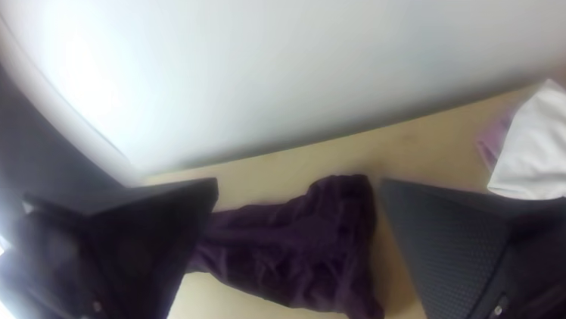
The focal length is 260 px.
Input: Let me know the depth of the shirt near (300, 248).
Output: 39.0 cm
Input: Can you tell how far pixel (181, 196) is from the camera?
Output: 8.5 cm
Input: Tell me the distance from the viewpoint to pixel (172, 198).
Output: 8.0 cm
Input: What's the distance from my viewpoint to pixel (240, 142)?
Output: 80.3 cm
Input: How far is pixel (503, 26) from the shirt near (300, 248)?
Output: 57.1 cm
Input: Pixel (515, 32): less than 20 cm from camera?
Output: no
